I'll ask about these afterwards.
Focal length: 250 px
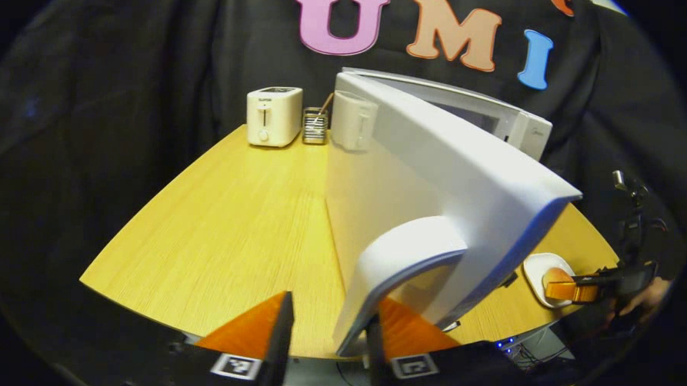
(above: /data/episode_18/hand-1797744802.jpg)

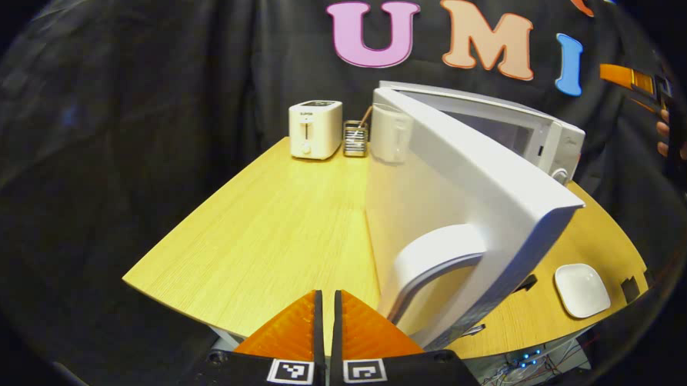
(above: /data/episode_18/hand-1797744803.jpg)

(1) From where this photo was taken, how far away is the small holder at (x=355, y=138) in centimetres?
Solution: Roughly 64.1 cm.
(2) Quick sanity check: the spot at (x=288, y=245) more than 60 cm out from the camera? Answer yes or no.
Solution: No.
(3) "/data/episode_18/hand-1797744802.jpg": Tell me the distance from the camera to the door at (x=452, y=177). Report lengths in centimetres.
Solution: Looks like 9.4 cm.
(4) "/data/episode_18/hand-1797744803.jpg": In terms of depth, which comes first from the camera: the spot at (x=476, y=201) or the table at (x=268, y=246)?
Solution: The spot at (x=476, y=201) is nearer the lens.
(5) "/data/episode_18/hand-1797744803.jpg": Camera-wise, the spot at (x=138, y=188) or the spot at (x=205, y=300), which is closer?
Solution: The spot at (x=205, y=300) sits closer.
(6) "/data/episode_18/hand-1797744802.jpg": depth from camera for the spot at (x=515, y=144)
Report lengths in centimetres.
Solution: Roughly 34.5 cm from the viewpoint.
